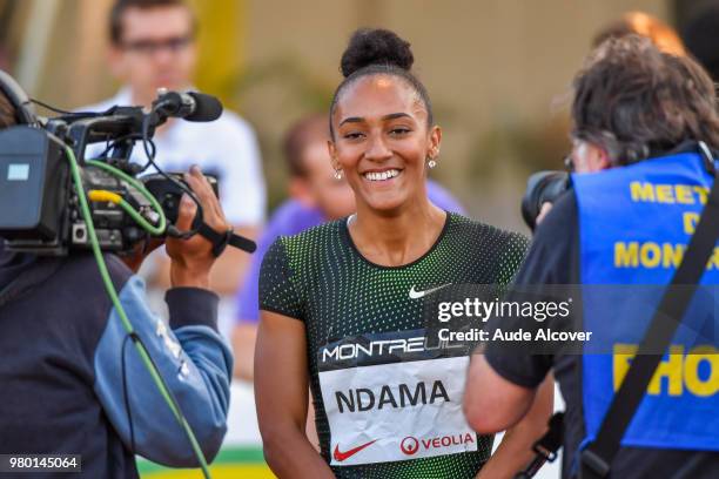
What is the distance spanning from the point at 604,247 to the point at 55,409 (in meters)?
1.31

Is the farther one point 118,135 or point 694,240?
point 118,135

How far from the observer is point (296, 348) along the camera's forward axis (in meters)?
7.38

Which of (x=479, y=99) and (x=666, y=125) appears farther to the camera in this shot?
(x=479, y=99)

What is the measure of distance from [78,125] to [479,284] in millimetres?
1411

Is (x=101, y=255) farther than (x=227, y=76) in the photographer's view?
No

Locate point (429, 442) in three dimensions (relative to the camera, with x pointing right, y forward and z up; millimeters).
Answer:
(180, 7148, -523)

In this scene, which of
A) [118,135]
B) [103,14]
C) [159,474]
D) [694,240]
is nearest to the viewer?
[694,240]

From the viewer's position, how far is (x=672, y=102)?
604cm

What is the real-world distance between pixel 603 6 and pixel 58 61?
4.35 metres

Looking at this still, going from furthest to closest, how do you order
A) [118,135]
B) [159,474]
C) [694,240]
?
1. [159,474]
2. [118,135]
3. [694,240]

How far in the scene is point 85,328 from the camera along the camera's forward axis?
20.3ft

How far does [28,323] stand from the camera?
6219 millimetres

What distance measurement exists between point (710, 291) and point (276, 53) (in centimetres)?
1363

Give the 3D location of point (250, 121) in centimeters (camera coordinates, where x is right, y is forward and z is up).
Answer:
(-75, 1902, 81)

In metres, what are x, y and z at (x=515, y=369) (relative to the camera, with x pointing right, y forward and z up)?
(0.33, 5.91, -0.28)

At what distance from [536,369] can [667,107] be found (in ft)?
2.11

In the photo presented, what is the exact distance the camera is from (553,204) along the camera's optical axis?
5.99 metres

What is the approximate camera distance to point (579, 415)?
578 centimetres

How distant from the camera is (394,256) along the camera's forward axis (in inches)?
296

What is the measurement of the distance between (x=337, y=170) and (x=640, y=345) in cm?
208

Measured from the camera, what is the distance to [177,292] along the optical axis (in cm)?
685

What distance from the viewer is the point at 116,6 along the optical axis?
12695 mm
